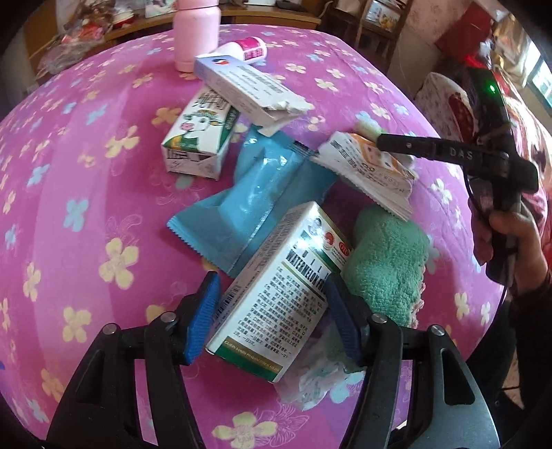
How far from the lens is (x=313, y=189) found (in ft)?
0.554

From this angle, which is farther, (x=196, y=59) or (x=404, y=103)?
(x=404, y=103)

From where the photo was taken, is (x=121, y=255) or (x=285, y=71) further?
(x=285, y=71)

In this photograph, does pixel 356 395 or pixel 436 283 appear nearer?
pixel 356 395

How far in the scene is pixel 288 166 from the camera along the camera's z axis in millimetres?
164

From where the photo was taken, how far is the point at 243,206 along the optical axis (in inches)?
5.45

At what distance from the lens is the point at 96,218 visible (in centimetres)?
14.1

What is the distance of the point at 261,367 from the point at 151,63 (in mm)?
467

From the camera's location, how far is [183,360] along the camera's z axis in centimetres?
6.0

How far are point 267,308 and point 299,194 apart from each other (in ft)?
0.302

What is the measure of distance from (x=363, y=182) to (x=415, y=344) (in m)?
0.105

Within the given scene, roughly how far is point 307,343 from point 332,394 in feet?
0.204

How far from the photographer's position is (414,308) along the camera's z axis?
0.098 metres

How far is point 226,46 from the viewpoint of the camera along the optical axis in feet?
0.715

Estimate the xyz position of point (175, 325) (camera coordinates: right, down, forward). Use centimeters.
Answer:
(-3.8, 3.9, 7.0)

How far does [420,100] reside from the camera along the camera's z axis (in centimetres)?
71.6

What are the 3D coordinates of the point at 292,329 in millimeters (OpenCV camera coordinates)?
(10, 56, 106)

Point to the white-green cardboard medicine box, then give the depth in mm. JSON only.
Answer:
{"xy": [276, 294], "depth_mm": 104}
